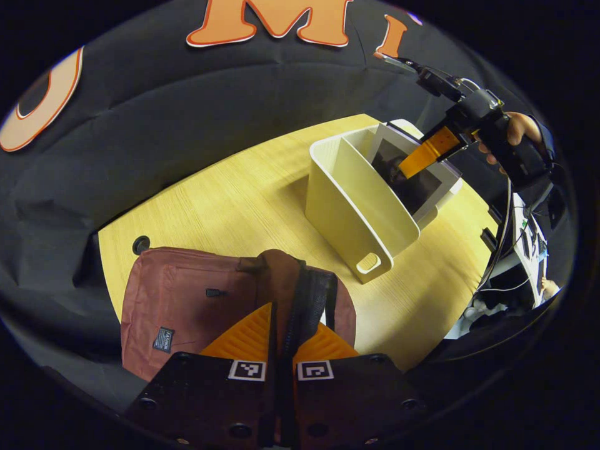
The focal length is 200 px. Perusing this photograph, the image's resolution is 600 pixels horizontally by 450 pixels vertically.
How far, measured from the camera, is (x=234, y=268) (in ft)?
1.015

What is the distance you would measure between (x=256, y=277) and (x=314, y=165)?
22.0cm

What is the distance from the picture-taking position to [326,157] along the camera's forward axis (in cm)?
34.0

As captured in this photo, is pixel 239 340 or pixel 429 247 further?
pixel 429 247

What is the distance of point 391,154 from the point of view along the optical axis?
307 mm

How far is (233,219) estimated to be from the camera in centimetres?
41.9

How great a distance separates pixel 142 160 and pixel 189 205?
0.571 feet

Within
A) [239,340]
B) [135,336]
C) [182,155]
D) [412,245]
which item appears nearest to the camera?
[239,340]

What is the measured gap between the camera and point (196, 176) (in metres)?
0.470

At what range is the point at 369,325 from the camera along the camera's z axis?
0.334 meters

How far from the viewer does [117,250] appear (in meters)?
0.343

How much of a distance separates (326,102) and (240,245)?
1.711 feet

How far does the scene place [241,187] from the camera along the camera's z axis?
465 mm

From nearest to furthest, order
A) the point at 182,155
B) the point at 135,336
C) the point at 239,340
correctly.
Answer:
the point at 239,340, the point at 135,336, the point at 182,155

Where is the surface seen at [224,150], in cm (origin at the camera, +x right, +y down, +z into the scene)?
(-18.5, -21.7, 44.7)

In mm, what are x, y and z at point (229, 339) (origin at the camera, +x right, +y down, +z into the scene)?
(-34, 67, 82)

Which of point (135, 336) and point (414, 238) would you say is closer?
point (135, 336)

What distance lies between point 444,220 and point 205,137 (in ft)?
2.225

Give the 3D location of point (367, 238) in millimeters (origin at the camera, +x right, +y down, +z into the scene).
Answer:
(102, 22, 289)

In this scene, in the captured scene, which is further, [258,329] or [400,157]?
[400,157]

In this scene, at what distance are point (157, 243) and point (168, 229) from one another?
1.88 inches

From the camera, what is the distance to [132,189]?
1.105 feet

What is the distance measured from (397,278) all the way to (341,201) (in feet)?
0.817
